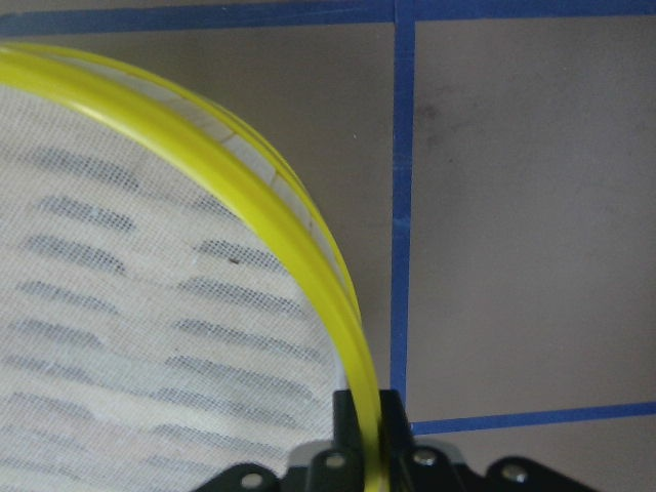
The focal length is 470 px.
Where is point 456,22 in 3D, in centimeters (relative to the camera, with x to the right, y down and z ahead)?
(5.8, -10.4, 22.3)

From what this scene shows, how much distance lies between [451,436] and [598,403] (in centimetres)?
9.6

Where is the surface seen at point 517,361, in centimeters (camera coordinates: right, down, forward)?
(11.1, 7.2, 28.7)

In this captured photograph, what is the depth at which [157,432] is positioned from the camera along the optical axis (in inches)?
6.89

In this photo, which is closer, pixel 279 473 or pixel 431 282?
pixel 279 473

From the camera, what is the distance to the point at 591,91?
0.238 meters

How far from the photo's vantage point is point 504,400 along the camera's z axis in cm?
29.5

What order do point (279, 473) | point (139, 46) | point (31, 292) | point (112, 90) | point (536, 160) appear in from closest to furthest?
point (112, 90) → point (31, 292) → point (279, 473) → point (139, 46) → point (536, 160)

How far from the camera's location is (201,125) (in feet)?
0.381

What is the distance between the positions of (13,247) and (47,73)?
0.069m

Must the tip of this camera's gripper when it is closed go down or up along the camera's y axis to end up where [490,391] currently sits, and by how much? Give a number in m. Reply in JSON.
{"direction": "down", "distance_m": 0.031}

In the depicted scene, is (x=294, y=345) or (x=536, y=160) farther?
(x=536, y=160)

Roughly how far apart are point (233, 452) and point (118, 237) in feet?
0.299

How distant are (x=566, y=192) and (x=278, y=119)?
0.157 m

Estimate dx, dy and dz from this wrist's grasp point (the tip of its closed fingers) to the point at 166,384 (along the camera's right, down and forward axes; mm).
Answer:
(-71, -9, 9)

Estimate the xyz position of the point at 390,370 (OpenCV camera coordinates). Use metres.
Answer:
(0.033, 0.076, 0.282)

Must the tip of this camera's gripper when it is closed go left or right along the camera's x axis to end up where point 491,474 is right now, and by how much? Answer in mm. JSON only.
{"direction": "right", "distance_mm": 25}

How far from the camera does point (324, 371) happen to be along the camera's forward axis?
16.0 cm

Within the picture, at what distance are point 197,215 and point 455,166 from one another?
0.486 ft

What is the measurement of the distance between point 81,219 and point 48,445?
0.092 m

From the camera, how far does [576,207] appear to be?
0.258 metres

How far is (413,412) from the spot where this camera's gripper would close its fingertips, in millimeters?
146

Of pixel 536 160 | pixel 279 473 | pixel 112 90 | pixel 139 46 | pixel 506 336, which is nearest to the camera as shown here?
pixel 112 90

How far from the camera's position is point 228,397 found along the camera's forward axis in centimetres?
16.9

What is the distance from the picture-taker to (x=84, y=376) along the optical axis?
0.168 meters

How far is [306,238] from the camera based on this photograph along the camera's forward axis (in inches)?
4.72

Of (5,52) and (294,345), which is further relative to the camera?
(294,345)
